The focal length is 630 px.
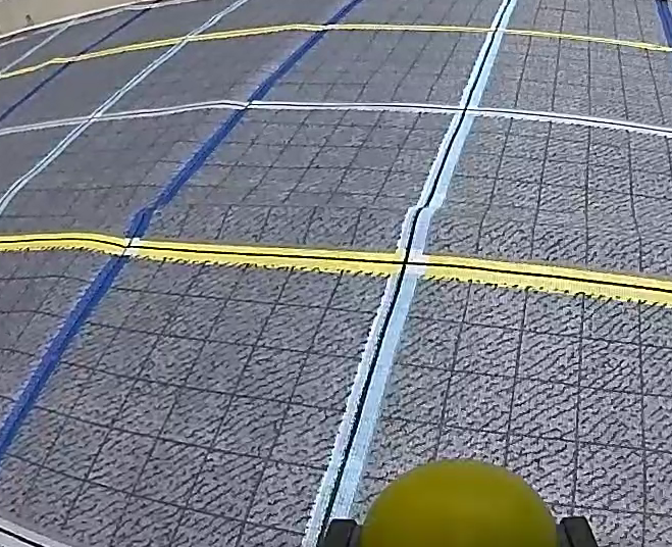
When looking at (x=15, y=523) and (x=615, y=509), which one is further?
(x=15, y=523)

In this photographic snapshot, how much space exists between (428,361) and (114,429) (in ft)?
0.284

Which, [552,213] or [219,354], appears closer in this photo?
[219,354]

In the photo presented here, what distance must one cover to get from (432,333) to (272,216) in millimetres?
80

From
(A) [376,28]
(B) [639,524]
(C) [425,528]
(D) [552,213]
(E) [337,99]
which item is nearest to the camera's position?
(C) [425,528]

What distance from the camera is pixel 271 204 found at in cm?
22.5

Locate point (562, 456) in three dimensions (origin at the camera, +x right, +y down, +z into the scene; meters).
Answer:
(0.050, 0.041, 0.129)

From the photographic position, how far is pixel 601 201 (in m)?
0.199

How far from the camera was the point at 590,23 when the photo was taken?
338mm

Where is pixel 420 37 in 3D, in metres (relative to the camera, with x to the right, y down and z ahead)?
(0.043, -0.136, 0.338)

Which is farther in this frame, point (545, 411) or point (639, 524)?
point (545, 411)

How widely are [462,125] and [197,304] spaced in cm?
13.1

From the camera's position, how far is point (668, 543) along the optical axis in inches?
4.25

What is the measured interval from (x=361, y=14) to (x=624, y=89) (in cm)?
18.7

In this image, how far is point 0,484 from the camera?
152mm

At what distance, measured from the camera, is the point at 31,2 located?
47.75 inches

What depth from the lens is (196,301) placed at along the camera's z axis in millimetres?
192

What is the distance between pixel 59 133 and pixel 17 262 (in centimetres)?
12.2

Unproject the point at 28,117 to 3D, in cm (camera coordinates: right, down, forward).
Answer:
(-20.1, -10.5, 36.3)

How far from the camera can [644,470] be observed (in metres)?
0.122

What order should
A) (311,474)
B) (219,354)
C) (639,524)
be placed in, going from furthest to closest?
1. (219,354)
2. (311,474)
3. (639,524)

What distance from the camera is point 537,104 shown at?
25.8cm

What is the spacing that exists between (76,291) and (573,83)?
0.231 meters
